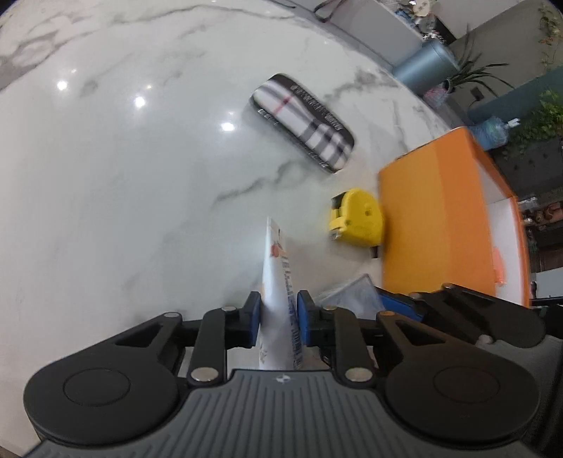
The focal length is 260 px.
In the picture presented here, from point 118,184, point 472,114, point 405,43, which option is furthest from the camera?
point 472,114

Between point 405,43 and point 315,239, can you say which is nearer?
point 315,239

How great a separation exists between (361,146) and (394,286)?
158mm

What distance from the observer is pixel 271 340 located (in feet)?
0.42

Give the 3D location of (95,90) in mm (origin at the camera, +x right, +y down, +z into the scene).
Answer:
(-150, -116, 146)

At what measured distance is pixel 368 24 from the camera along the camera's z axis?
1.11 meters

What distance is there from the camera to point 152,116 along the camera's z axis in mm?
168

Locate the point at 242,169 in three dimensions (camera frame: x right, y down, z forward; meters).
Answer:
(-0.030, -0.051, 0.197)

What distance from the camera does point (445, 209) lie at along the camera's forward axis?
0.19 m

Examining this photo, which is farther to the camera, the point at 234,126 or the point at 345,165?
the point at 345,165

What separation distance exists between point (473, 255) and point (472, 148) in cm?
12.1

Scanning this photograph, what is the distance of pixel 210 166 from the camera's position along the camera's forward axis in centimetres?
18.4

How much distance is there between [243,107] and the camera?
211 mm

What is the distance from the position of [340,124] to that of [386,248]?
131mm

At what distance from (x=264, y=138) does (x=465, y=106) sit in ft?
8.43

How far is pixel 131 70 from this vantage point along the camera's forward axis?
16.4 cm

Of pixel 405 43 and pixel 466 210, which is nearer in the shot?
pixel 466 210

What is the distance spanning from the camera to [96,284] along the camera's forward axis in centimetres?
12.9

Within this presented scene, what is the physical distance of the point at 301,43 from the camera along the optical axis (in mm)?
280

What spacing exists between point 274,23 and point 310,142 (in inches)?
8.46

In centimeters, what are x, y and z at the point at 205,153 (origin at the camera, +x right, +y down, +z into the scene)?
(-5.7, -6.1, 18.4)

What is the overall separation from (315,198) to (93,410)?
214 millimetres

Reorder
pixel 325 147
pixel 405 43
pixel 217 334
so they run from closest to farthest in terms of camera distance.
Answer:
1. pixel 217 334
2. pixel 325 147
3. pixel 405 43
